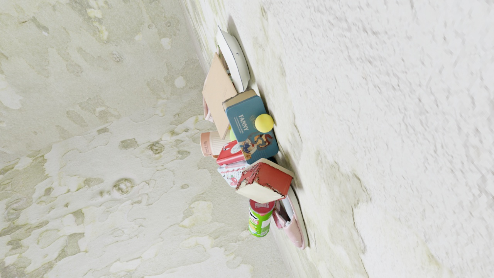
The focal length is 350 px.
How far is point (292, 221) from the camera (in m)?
0.924
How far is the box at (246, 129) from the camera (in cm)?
81.5
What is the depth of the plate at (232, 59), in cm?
85.4
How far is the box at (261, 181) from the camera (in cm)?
81.9
